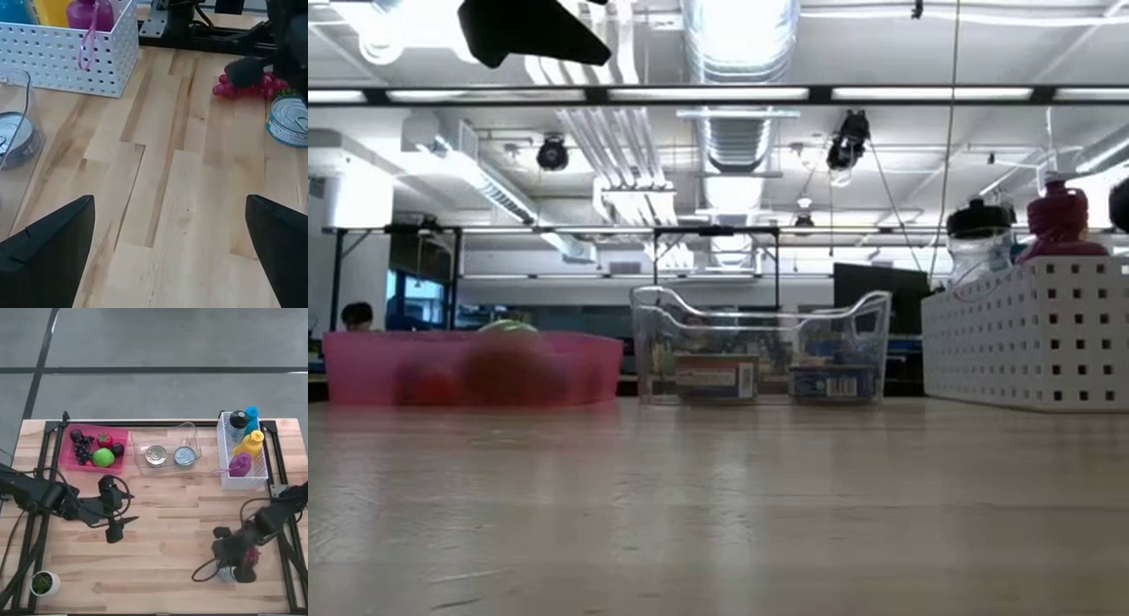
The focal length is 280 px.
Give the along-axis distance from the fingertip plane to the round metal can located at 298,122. about 306 millimeters
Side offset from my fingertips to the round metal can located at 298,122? 213 millimeters to the right
